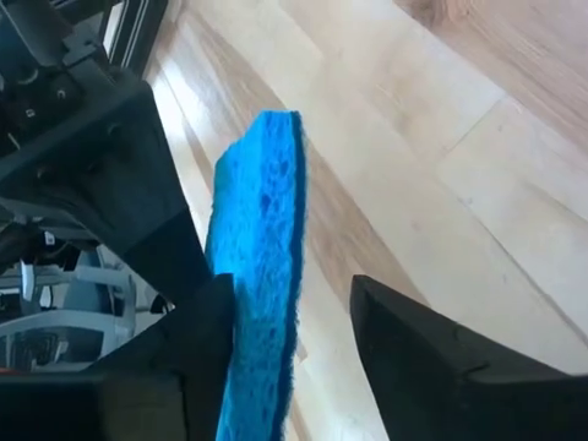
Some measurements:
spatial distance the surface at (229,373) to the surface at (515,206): 140 millimetres
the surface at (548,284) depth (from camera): 164 millimetres
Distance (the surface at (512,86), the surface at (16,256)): 653 millimetres
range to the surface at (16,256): 560 millimetres
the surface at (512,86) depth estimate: 174 millimetres
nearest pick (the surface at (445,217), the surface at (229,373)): the surface at (229,373)
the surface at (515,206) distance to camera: 173 millimetres
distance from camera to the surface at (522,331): 170 millimetres
